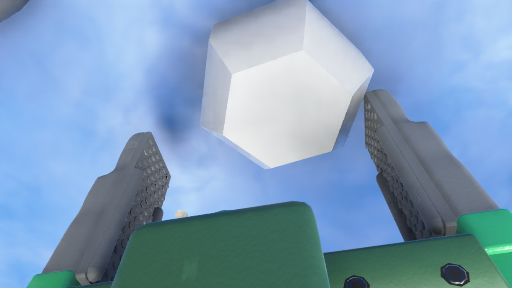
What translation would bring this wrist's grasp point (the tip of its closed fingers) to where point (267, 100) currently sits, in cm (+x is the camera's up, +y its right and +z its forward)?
(1.3, 0.3, -3.1)

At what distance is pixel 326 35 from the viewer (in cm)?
12.4

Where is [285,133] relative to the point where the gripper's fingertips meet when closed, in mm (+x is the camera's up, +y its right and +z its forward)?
(1, 10, -23)

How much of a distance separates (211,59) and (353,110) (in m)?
0.06

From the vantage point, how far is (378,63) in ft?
0.52

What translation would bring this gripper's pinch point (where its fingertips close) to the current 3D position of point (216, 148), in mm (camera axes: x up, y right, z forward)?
(-5, -23, 25)

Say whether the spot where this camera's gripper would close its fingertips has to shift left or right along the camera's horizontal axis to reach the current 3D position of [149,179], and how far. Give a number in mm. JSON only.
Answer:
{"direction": "left", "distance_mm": 46}

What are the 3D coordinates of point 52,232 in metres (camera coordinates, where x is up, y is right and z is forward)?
(-0.057, -0.130, 0.219)

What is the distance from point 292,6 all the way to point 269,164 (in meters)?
0.06

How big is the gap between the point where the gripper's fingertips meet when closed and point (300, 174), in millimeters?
47

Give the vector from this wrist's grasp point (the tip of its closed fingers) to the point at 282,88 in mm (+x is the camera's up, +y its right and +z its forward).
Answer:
(17, 8, -34)

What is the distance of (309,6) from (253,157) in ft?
0.21

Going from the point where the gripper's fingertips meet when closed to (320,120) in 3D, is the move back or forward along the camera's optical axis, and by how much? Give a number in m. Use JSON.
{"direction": "back", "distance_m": 0.026}

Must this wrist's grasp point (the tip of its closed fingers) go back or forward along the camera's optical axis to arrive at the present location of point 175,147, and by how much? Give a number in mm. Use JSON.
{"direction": "forward", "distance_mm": 24}

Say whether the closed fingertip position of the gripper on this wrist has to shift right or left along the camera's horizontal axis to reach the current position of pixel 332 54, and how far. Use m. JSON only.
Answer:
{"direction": "right", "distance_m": 0.026}

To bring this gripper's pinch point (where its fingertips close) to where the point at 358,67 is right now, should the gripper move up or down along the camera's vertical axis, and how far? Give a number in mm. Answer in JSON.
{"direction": "up", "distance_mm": 26}

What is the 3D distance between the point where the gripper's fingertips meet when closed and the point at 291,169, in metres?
0.04

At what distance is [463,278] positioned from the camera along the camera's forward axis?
0.06 m

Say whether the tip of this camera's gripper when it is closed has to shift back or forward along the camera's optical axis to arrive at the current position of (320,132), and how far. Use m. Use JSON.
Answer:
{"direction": "back", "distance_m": 0.023}

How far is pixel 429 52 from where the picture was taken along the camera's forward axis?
0.15 metres
